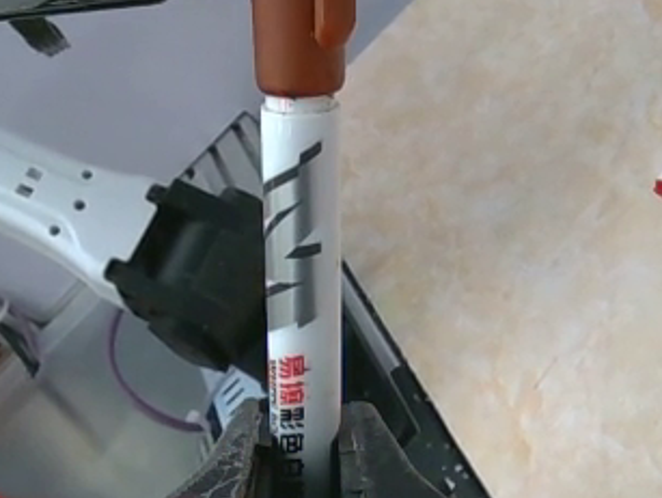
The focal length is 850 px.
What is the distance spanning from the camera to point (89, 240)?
1.422ft

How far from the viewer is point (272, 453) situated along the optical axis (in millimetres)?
121

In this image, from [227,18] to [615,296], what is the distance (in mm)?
435

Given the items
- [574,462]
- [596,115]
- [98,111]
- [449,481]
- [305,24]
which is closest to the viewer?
[305,24]

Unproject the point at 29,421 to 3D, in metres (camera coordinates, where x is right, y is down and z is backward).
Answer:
(-0.265, 0.152, -0.735)

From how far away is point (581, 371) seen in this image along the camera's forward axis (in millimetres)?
414

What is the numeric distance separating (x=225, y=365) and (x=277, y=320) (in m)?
0.350

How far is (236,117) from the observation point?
779 mm

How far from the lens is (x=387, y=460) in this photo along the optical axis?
114 mm

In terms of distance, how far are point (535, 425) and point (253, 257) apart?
0.549 feet

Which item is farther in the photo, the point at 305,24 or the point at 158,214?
the point at 158,214

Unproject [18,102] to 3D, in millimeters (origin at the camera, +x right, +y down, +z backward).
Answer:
(-257, -120, -703)

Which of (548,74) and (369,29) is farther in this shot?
(369,29)

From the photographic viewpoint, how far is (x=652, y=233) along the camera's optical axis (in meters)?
0.430

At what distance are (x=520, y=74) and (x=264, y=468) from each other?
48.7 centimetres

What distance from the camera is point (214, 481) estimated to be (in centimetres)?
10.5

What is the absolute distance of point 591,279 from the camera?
0.440 meters

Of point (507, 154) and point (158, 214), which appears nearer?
point (158, 214)

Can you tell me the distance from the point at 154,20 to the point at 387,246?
11.64 inches

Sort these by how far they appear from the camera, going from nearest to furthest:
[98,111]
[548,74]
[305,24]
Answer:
[305,24], [548,74], [98,111]

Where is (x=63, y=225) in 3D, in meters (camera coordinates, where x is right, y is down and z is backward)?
(-0.137, -0.012, -0.437)

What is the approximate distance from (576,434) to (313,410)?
0.311 m

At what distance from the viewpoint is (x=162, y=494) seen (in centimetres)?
56.5
